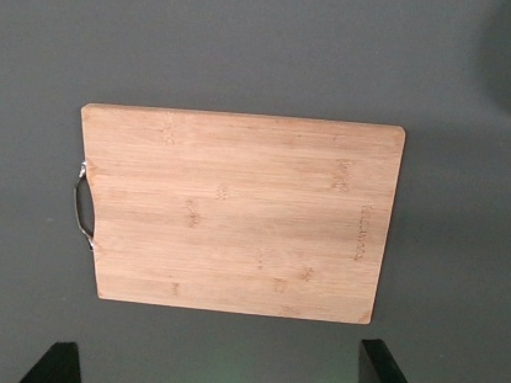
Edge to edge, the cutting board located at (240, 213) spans 326 mm.
